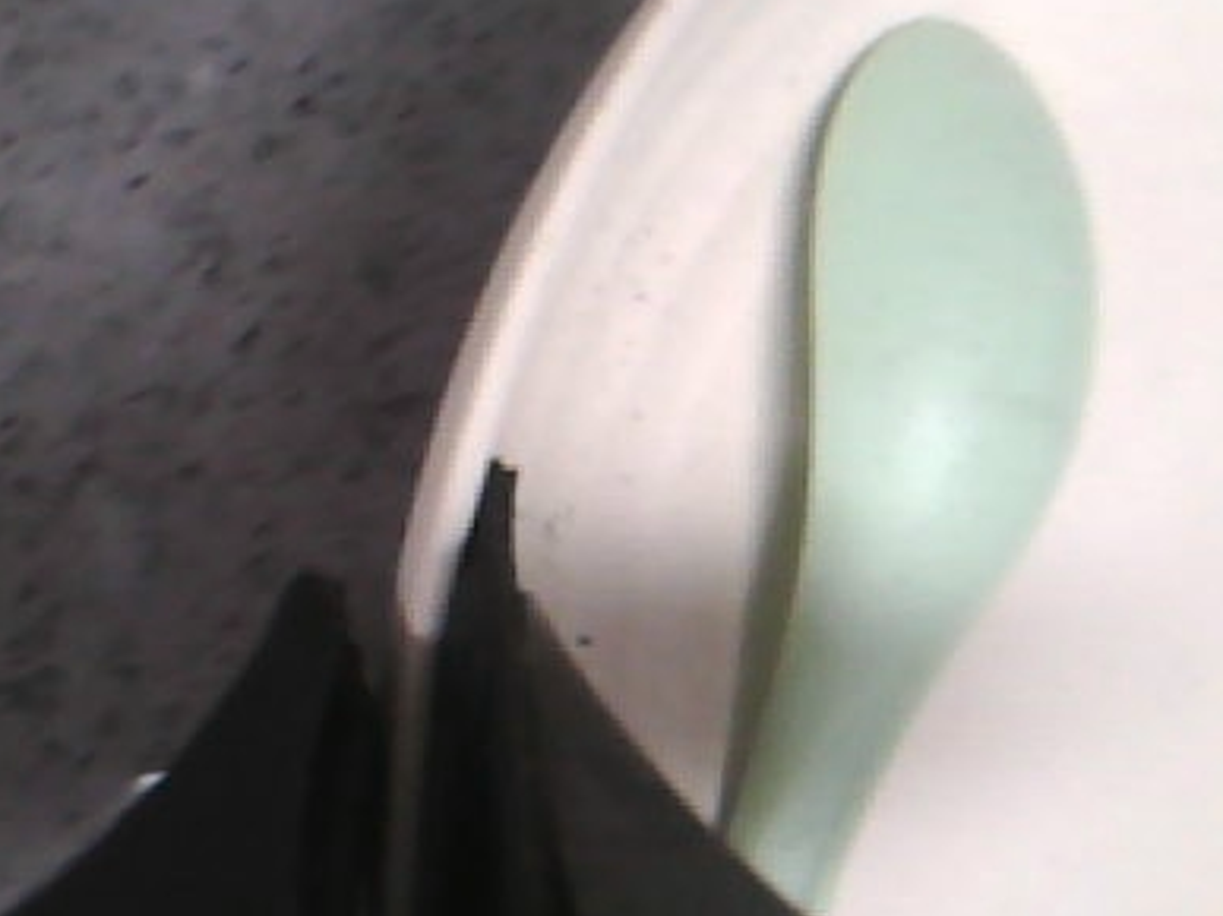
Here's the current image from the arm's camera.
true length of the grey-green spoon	3.1 inches
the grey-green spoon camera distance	6.6 inches
